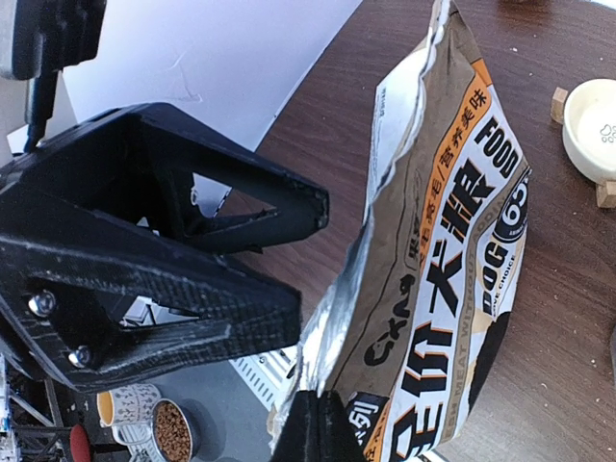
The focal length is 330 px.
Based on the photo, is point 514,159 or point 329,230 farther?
point 329,230

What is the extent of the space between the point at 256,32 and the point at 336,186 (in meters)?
0.351

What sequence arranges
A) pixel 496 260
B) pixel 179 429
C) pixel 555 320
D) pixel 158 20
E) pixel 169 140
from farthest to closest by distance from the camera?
pixel 179 429, pixel 158 20, pixel 555 320, pixel 496 260, pixel 169 140

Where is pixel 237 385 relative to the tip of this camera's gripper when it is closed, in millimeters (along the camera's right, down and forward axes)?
(-123, 197, 383)

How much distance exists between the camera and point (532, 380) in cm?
27.0

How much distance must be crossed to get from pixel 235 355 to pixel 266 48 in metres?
0.639

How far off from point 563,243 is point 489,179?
20.2 centimetres

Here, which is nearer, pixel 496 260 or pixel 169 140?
pixel 169 140

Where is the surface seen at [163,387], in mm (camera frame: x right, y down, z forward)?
(-309, 327, 573)

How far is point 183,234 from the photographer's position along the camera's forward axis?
126 millimetres

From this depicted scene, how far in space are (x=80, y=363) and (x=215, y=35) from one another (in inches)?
23.12

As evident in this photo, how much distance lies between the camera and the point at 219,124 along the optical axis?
1.968 ft

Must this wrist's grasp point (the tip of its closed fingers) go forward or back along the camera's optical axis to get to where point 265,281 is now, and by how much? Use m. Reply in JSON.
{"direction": "back", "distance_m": 0.026}

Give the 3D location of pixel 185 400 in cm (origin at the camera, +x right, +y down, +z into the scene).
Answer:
(-24.2, 32.6, 52.9)

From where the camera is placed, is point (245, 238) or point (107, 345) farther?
point (245, 238)

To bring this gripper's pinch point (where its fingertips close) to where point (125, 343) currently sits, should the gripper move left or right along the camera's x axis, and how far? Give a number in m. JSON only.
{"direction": "left", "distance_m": 0.056}

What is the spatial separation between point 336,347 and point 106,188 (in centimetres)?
9.3

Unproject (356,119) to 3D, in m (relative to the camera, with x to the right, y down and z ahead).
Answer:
(0.070, -0.174, 0.500)

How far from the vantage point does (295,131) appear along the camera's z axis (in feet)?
1.867

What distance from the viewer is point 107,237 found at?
0.059m

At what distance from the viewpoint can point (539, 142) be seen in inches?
13.06

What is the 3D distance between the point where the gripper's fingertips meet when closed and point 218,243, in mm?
70

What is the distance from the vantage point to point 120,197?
0.367ft

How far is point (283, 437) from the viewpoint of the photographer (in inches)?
2.57

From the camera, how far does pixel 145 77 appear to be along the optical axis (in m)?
0.459

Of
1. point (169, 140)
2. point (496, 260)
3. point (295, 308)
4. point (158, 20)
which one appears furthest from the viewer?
point (158, 20)

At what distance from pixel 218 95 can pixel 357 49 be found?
10.85 inches
